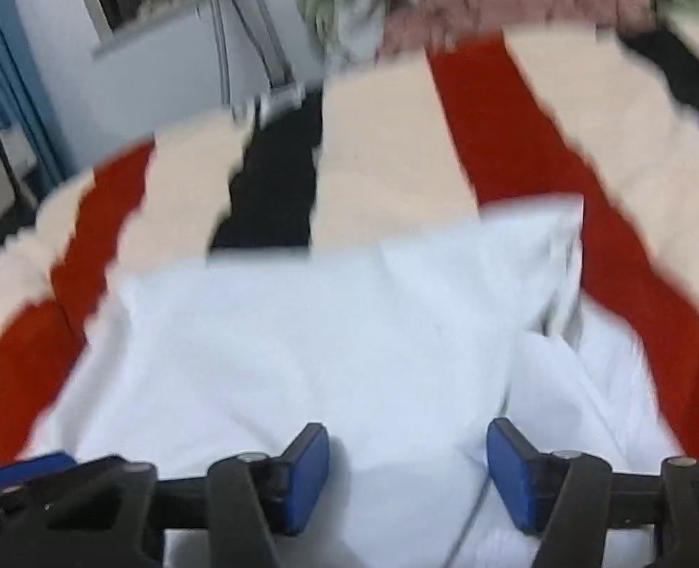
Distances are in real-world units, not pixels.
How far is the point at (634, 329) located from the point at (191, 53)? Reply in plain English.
Estimated: 1.74 metres.
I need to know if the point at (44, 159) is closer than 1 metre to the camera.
no
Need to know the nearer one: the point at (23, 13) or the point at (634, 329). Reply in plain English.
The point at (634, 329).
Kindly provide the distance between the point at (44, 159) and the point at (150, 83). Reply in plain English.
About 0.49 metres, straight-line.
